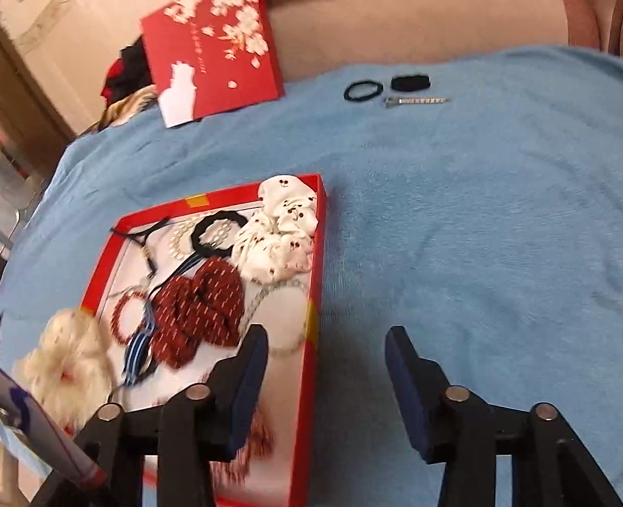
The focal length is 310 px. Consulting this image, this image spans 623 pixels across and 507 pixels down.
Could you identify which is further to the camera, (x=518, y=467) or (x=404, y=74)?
(x=404, y=74)

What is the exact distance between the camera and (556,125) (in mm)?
248

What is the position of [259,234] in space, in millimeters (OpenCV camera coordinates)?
(-40, -14, 233)

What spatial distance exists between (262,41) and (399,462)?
521 mm

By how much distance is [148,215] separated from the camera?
329 mm

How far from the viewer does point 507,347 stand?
16.7cm

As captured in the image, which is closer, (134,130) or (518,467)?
(518,467)

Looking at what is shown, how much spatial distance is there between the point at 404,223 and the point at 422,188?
4.2cm

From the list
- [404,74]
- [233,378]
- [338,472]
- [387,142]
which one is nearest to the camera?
[233,378]

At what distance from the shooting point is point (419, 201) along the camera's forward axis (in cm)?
25.5

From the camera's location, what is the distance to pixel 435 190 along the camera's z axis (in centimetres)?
25.6

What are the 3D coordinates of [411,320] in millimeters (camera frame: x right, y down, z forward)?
(68, 46, 203)

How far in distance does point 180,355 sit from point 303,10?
0.542 metres

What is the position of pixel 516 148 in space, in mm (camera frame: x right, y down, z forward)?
(205, -106, 251)

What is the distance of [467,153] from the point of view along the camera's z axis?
0.879 feet

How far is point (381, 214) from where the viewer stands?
258 millimetres

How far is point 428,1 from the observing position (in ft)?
1.179

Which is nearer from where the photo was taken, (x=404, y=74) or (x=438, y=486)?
(x=438, y=486)

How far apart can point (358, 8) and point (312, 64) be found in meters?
0.136

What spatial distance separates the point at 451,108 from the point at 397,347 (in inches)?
12.78

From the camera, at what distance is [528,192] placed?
0.223 m

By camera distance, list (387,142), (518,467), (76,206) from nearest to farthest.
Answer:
(518,467) → (387,142) → (76,206)

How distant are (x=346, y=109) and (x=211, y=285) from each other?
10.77 inches
